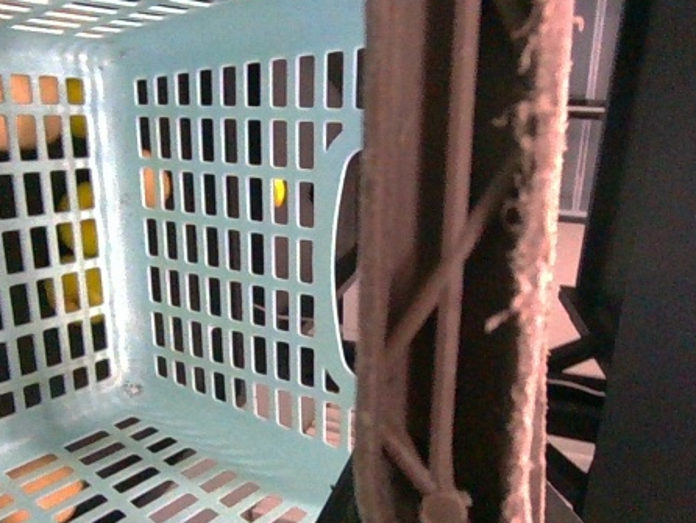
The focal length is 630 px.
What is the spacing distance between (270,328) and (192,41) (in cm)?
14.9

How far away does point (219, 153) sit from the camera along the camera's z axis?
325 millimetres

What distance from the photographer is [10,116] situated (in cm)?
31.3

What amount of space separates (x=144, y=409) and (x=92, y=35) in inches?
8.40

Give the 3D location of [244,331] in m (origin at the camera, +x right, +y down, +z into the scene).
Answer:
(-0.058, 0.039, 0.349)

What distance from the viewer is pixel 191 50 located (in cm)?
31.6

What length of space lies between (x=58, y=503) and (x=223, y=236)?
0.15 meters

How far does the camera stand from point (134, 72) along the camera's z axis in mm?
345

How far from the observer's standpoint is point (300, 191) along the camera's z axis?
31.0cm

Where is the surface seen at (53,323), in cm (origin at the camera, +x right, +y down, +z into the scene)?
(-16.3, 3.5, 34.8)

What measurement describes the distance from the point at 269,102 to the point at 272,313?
10.7cm

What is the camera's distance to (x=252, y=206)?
0.33m

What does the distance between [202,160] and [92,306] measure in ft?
0.37

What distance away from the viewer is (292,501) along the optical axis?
317mm

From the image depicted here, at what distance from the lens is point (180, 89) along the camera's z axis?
13.60 inches

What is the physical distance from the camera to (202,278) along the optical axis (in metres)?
0.36

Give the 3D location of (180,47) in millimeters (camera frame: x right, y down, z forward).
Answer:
(-84, -107, 318)

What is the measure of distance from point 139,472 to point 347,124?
0.690 ft
